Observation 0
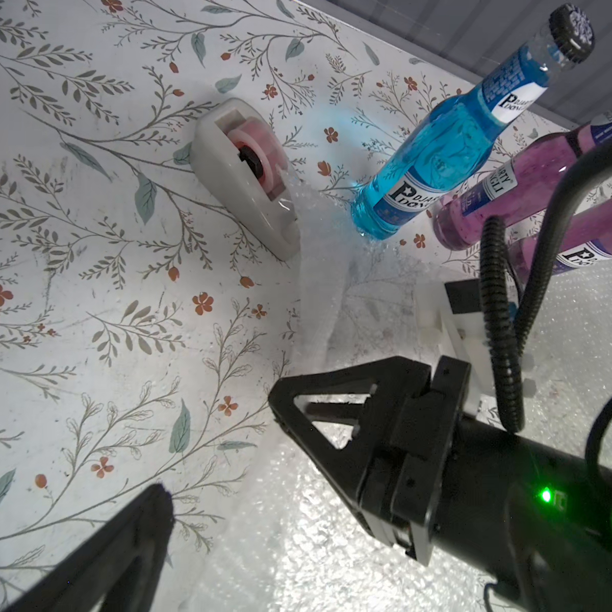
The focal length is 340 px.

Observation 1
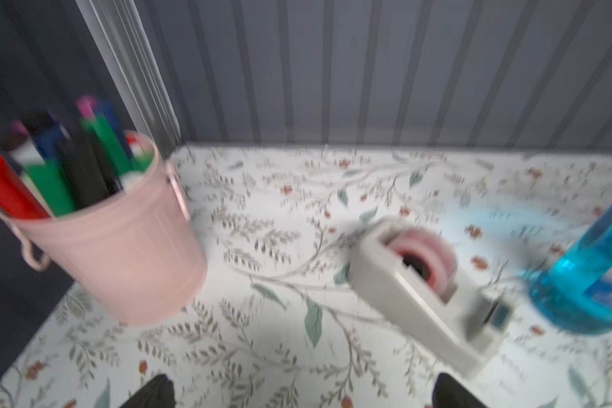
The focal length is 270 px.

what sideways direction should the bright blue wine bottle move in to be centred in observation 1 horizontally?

Left

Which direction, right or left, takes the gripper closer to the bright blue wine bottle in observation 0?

Right

